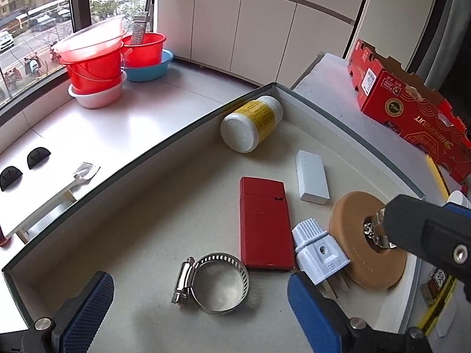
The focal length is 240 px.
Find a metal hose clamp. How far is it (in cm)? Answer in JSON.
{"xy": [235, 294], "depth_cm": 13.6}
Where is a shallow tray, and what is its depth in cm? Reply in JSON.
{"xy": [170, 206], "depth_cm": 16.4}
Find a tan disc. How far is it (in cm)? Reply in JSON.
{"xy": [374, 269], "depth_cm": 13.3}
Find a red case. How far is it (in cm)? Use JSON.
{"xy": [267, 247], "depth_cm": 14.1}
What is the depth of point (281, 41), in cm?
92.4
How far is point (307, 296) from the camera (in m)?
0.09
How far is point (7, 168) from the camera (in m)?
0.56
